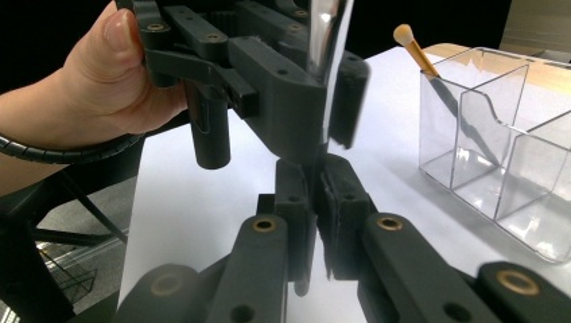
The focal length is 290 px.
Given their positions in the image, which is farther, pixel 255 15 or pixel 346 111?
pixel 255 15

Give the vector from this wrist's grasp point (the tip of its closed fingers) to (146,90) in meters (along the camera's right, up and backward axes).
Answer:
(-0.095, 0.050, -0.069)

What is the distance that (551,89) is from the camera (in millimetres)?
198

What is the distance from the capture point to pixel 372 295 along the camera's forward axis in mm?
70

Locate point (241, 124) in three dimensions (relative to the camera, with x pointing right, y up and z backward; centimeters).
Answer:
(-6.6, 5.5, -44.5)

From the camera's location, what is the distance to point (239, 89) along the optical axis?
8.2 cm

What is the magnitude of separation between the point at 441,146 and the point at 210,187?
24.1cm

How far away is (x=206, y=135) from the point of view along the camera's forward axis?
18.4 centimetres

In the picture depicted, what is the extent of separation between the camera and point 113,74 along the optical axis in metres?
0.14

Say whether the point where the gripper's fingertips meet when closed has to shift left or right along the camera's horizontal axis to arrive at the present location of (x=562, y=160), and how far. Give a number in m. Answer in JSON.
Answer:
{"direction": "right", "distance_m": 0.139}

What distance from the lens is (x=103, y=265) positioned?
4.005 feet

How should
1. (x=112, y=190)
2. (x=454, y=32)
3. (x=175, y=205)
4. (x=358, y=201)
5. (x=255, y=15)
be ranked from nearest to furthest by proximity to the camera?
(x=358, y=201) → (x=255, y=15) → (x=175, y=205) → (x=454, y=32) → (x=112, y=190)

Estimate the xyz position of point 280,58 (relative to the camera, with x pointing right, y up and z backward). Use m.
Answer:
(-0.001, 0.027, -0.078)

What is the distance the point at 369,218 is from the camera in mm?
72

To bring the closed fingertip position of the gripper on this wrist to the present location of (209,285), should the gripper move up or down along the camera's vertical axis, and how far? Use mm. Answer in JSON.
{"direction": "down", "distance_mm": 19}

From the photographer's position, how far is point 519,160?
178mm

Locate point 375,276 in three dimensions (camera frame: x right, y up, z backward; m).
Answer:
(0.021, -0.027, -0.068)

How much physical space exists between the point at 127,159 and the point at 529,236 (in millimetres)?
1616

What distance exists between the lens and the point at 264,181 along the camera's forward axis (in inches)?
12.80

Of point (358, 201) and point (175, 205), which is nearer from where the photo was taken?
point (358, 201)

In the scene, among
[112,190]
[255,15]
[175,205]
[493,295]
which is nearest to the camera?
[493,295]

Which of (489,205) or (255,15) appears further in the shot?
(489,205)

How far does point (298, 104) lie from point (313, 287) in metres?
0.18

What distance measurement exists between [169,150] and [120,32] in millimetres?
344

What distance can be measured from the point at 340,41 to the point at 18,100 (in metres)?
0.22

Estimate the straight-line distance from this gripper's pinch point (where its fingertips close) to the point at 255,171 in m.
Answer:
0.23

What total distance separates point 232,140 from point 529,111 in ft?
1.06
